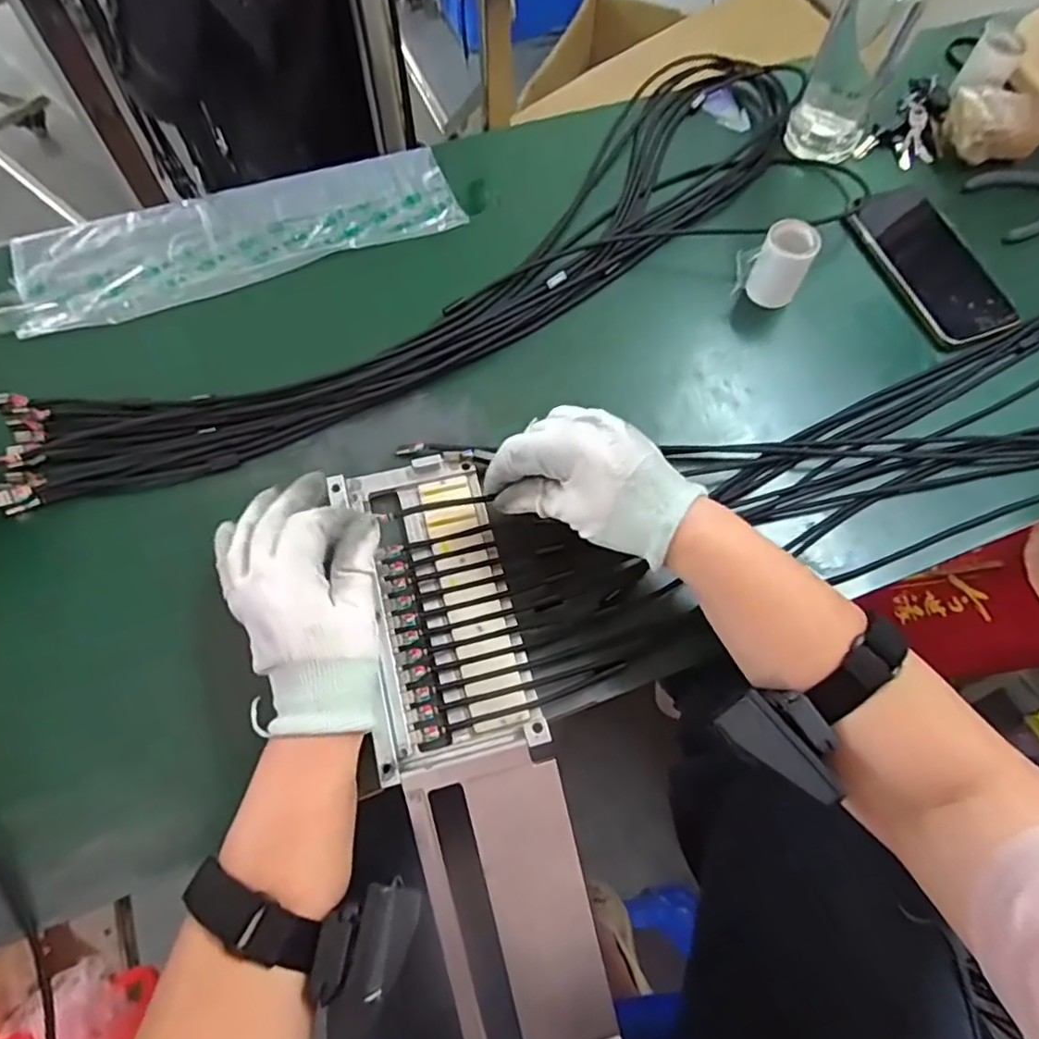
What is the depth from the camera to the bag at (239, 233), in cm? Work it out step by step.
Edge pixels: (17, 293), (452, 191)
Actual size across the view ≈ 36.5 cm
Apparent size = √((452 − 17)² + (293 − 191)²) = 447 px
Focal length ≈ 640 px
Depth = focal length × actual size ÷ apparent size = 640 × 36.5 ÷ 447 = 52.3 cm
